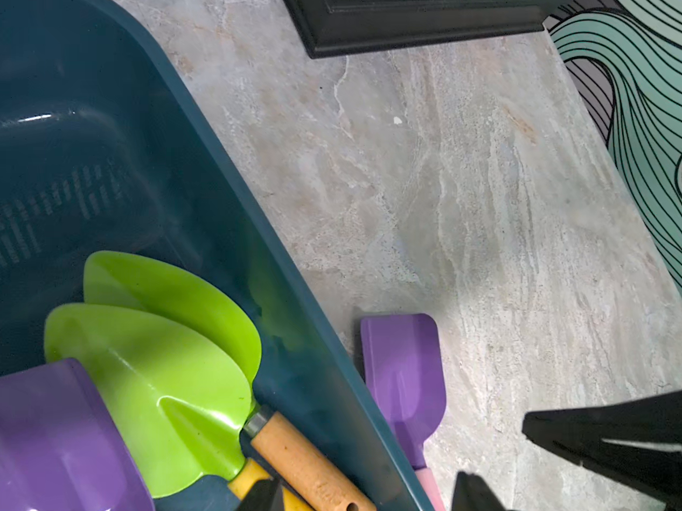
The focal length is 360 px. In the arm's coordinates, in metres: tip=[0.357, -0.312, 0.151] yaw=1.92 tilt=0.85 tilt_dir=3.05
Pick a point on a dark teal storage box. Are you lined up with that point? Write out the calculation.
Dark teal storage box: pixel (40, 149)
Going straight down, the gripper lands at: (273, 440)
Error right in the image ≈ -0.130 m
Error up in the image ≈ 0.140 m
Image right, in the arm's axes = (cos(yaw), sin(yaw)) = (cos(1.92), sin(1.92)) = (-0.342, 0.940)
Image up, in the arm's axes = (-sin(yaw), cos(yaw)) = (-0.940, -0.342)
Move = error right × image right + error up × image up = -0.130 × (-0.342, 0.940) + 0.140 × (-0.940, -0.342) = (-0.087, -0.170) m
New position = tip + move = (0.357, -0.312) + (-0.087, -0.170) = (0.270, -0.482) m
Distance to move = √((-0.087)² + (-0.170)²) = 0.191 m
Lined up (within 0.02 m)? 0.191 ≥ 0.02, so no
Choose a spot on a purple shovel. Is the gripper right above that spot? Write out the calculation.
Purple shovel: pixel (15, 445)
Going straight down, the gripper lands at: (273, 440)
Error right in the image ≈ -0.105 m
Error up in the image ≈ 0.004 m
Image right, in the arm's axes = (cos(yaw), sin(yaw)) = (cos(1.92), sin(1.92)) = (-0.342, 0.940)
Image up, in the arm's axes = (-sin(yaw), cos(yaw)) = (-0.940, -0.342)
Move = error right × image right + error up × image up = -0.105 × (-0.342, 0.940) + 0.004 × (-0.940, -0.342) = (0.032, -0.100) m
New position = tip + move = (0.357, -0.312) + (0.032, -0.100) = (0.389, -0.412) m
Distance to move = √(0.032² + (-0.100)²) = 0.105 m
Lined up (within 0.02 m)? 0.105 ≥ 0.02, so no
